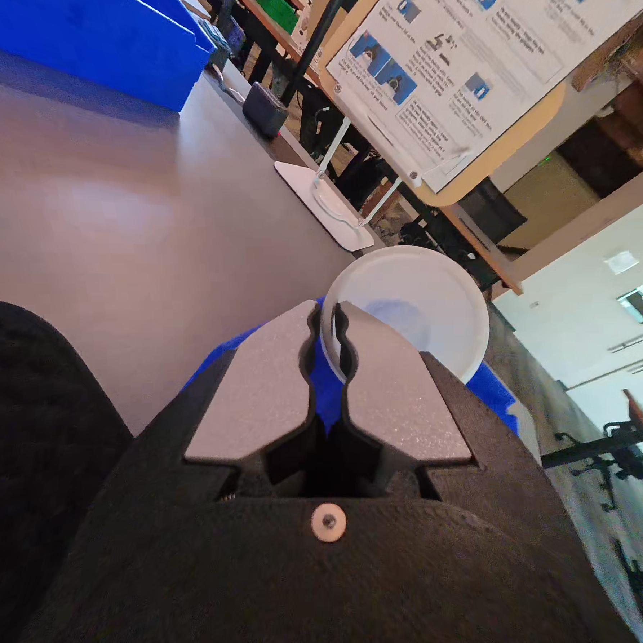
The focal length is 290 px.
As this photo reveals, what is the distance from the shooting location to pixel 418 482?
6.1 cm

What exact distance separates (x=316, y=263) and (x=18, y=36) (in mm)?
374

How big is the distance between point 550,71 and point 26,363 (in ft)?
2.121

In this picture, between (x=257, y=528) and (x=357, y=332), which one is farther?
(x=357, y=332)

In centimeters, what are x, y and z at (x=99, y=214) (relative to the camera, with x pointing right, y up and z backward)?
(-19.1, 9.2, -25.6)

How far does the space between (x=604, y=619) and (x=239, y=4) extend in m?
2.986

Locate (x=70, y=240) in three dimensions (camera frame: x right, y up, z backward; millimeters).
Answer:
(-191, 62, -227)

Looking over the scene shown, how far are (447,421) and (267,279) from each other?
0.302 metres

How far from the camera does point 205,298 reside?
0.275m

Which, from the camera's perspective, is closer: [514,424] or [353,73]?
[514,424]

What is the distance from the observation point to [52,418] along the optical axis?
0.486 feet

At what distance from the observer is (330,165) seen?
2835 mm

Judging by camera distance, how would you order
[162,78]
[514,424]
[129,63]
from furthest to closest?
[162,78]
[129,63]
[514,424]

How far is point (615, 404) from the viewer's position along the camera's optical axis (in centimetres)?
386.7

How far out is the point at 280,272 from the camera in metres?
0.372

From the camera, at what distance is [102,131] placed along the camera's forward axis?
0.318m

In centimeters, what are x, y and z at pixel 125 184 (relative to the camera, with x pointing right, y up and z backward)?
(-19.4, 13.5, -29.4)

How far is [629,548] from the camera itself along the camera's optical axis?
2306 millimetres

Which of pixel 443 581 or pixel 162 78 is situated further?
pixel 162 78

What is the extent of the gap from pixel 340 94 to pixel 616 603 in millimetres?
3000

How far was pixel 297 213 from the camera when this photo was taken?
1.630 ft

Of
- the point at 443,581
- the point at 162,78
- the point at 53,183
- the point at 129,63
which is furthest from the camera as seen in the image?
the point at 162,78

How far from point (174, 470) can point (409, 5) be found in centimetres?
65.0
